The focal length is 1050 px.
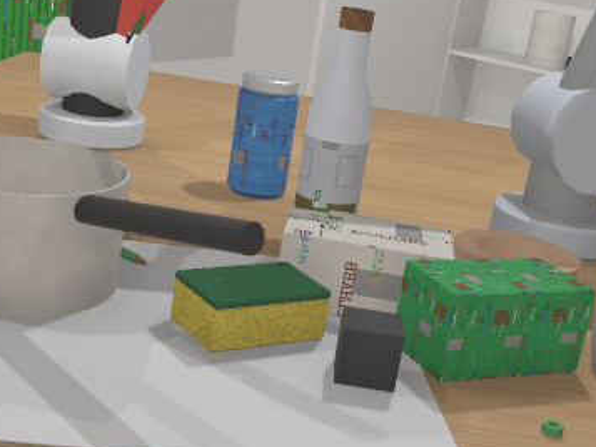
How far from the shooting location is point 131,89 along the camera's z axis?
4.163 feet

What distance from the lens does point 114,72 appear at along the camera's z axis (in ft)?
4.067

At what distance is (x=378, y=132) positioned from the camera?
1.606m

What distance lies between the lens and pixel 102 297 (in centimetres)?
81.7

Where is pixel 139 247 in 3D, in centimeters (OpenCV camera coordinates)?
(-14.4, 2.2, 95.5)

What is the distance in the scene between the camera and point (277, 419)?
680 mm

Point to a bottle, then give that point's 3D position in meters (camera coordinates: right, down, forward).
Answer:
[339, 122], at (0.037, -0.090, 0.951)

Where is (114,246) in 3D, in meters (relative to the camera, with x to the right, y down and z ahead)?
(-0.143, 0.018, 0.814)

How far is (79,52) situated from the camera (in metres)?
1.244

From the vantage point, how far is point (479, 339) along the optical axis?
0.774 metres

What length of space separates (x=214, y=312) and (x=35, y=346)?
0.417ft

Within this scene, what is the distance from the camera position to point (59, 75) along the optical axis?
4.115ft
